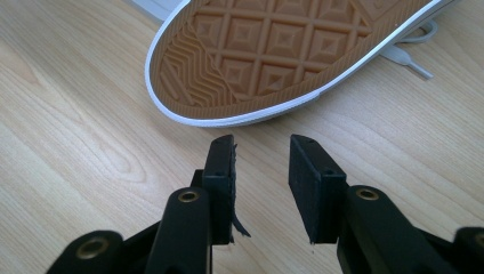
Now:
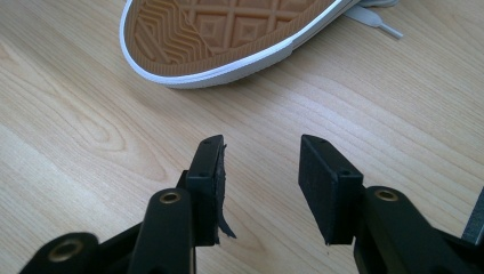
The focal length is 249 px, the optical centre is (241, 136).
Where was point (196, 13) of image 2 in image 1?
[223, 57]
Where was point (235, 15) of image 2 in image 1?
[262, 63]
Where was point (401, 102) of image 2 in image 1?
[425, 147]
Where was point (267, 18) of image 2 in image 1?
[295, 68]
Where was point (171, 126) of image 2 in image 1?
[191, 160]
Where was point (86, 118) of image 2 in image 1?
[109, 147]
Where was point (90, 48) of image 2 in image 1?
[114, 75]
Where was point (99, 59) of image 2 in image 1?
[123, 88]
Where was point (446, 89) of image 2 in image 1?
[475, 136]
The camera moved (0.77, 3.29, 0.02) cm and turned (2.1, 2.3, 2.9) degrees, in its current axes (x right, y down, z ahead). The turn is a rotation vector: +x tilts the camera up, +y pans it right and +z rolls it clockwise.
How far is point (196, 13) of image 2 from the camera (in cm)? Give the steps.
Match in image 1: (223, 57)
Lens distortion: small
With the camera's turn undone = (223, 57) rotated by (-2.1, -2.3, -2.9) degrees = (209, 68)
Parallax in y = 68 - 13 = 55 px
Pixels from centre = 68 - 136 = -68 px
Depth = (focal length * move down - pixels from centre * move ahead) / parallax = (249 * 3.29 - (-68) * 0.02) / 55 = (819.21 - (-1.36)) / 55 = 820.57 / 55 = 14.9 cm
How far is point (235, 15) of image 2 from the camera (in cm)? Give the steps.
Match in image 1: (262, 63)
Lens distortion: small
With the camera's turn undone = (262, 63) rotated by (-2.1, -2.3, -2.9) degrees = (248, 72)
Parallax in y = 72 - 15 = 57 px
Pixels from centre = 72 - 136 = -64 px
Depth = (focal length * move down - pixels from centre * move ahead) / parallax = (249 * 3.29 - (-64) * 0.02) / 57 = (819.21 - (-1.28)) / 57 = 820.49 / 57 = 14.4 cm
